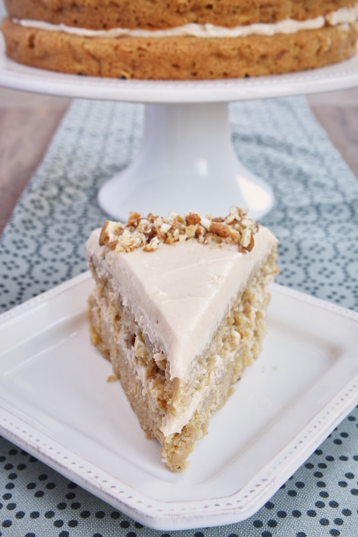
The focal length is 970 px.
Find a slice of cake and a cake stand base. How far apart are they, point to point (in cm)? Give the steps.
Slice of cake: pixel (179, 314), depth: about 41.0 cm
Cake stand base: pixel (185, 167), depth: about 65.7 cm
Offset across the image: about 8.8 cm
Depth offset = 65.7 - 41.0 = 24.7 cm
Total distance = sqrt(offset across the image^2 + depth offset^2) = sqrt(8.8^2 + 24.7^2) = 26.2 cm
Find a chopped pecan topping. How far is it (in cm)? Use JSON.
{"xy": [180, 230], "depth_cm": 46.8}
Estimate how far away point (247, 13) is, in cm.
55.1
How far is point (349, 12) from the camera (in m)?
0.593
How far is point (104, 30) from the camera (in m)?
0.559
